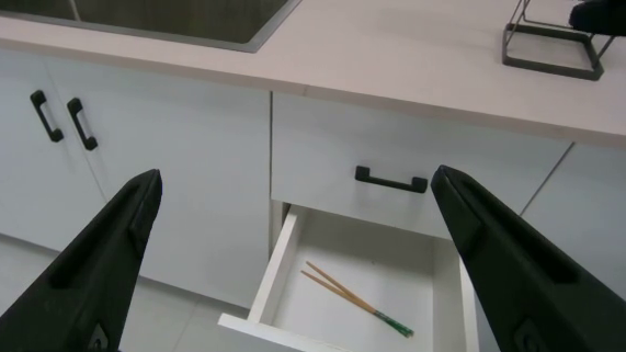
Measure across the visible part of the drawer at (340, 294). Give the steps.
Real size ≈ 32.4 cm
Endpoints: (264, 277), (476, 325)
Size in the image = √((476 − 264)² + (325 − 277)²) = 217 px
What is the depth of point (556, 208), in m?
0.494
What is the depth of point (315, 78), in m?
0.471
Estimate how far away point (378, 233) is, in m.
0.804
